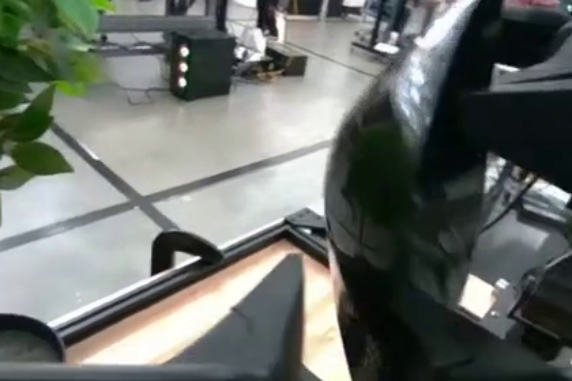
### What's the horizontal offset of the round pot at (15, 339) from the tool tip in this view (millimeters)? No need to be exact. Tell me briefly.
Looks like 247 millimeters to the left.

### What advance is still needed to bring the fingertips level with the round pot (millimeters)? No need to be exact. Tell me briefly.
Something like 209 millimeters.

